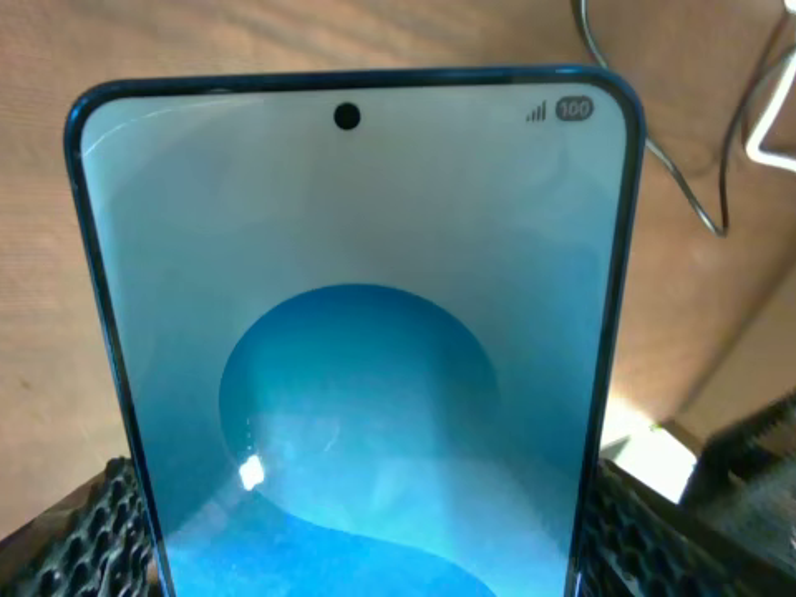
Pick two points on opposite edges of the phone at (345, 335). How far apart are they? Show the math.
Real size ≈ 7.8 cm
Edges: (106, 342), (615, 329)
Size in the image = sqrt((615 - 106)^2 + (342 - 329)^2) = 509 px
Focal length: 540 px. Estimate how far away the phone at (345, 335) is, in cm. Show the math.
Distance = focal length * real size / size in the image = 540 * 7.8 / 509 = 8.3 cm
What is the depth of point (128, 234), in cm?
7.6
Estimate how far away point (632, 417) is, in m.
0.699
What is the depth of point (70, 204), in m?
0.187
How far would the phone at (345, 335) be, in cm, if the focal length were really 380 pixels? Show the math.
Distance = focal length * real size / size in the image = 380 * 7.8 / 509 = 5.8 cm
